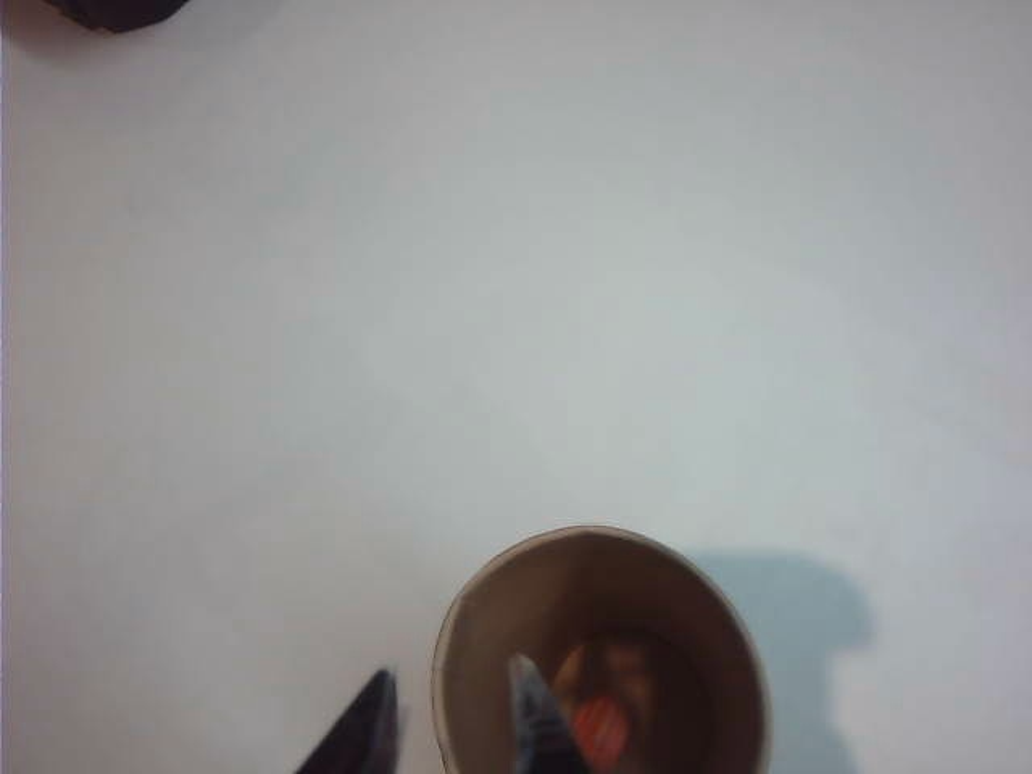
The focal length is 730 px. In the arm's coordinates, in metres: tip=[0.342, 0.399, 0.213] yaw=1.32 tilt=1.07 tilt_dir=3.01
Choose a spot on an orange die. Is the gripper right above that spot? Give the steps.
Orange die: at (600, 728)
Going straight down, the gripper lands at: (606, 748)
Gap right in the image ≈ -0.001 m
Gap up in the image ≈ 0.006 m
Image right, in the arm's axes = (cos(yaw), sin(yaw)) = (cos(1.32), sin(1.32)) = (0.248, 0.969)
Image up, in the arm's axes = (-sin(yaw), cos(yaw)) = (-0.969, 0.248)
Move = gap right × image right + gap up × image up = -0.001 × (0.248, 0.969) + 0.006 × (-0.969, 0.248) = (-0.006, 0.001) m
Goal = tip + move = (0.342, 0.399) + (-0.006, 0.001) = (0.336, 0.400) m
Distance to move = √((-0.006)² + 0.001²) = 0.006 m
Lined up (within 0.02 m)? 0.006 < 0.02, so yes
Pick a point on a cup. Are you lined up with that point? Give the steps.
Cup: at (711, 621)
Going straight down, the gripper lands at: (606, 748)
Gap right in the image ≈ 0.035 m
Gap up in the image ≈ 0.023 m
Image right, in the arm's axes = (cos(yaw), sin(yaw)) = (cos(1.32), sin(1.32)) = (0.248, 0.969)
Image up, in the arm's axes = (-sin(yaw), cos(yaw)) = (-0.969, 0.248)
Move = gap right × image right + gap up × image up = 0.035 × (0.248, 0.969) + 0.023 × (-0.969, 0.248) = (-0.014, 0.040) m
Goal = tip + move = (0.342, 0.399) + (-0.014, 0.040) = (0.328, 0.439) m
Distance to move = √((-0.014)² + 0.040²) = 0.042 m
Lined up (within 0.02 m)? 0.042 ≥ 0.02, so no
